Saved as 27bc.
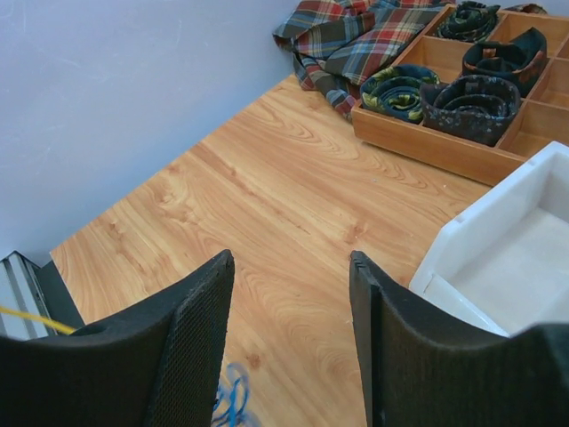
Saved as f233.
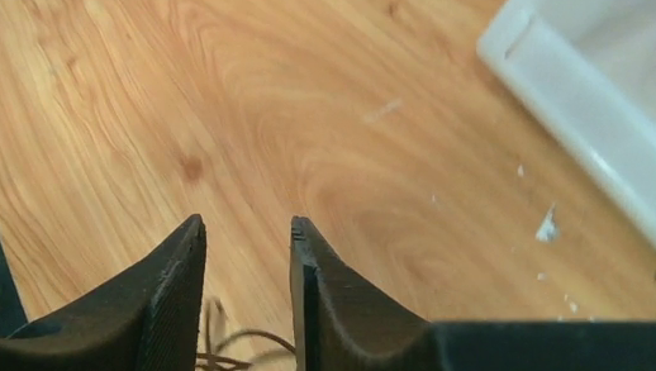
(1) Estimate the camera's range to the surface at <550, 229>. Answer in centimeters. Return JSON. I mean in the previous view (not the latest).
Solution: {"answer_cm": 35.6}
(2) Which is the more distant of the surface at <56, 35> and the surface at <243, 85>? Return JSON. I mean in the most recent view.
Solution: {"answer": "surface at <56, 35>"}
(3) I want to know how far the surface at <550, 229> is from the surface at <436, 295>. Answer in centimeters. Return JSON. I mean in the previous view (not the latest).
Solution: {"answer_cm": 14.9}
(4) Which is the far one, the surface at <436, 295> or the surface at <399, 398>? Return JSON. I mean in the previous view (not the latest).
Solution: {"answer": "surface at <436, 295>"}
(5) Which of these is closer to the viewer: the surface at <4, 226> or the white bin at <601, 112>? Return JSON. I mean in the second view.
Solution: {"answer": "white bin at <601, 112>"}
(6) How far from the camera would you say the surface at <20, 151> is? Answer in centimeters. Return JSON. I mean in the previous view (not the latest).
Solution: {"answer_cm": 51.6}
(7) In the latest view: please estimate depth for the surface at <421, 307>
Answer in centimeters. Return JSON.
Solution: {"answer_cm": 23.8}
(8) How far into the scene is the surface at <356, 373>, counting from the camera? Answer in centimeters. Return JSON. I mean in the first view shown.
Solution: {"answer_cm": 33.1}
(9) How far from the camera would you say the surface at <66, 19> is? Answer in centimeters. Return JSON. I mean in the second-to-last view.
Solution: {"answer_cm": 47.8}
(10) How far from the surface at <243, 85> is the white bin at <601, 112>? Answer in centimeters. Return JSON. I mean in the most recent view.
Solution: {"answer_cm": 17.8}
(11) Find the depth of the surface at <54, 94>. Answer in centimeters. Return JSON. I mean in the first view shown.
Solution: {"answer_cm": 50.9}
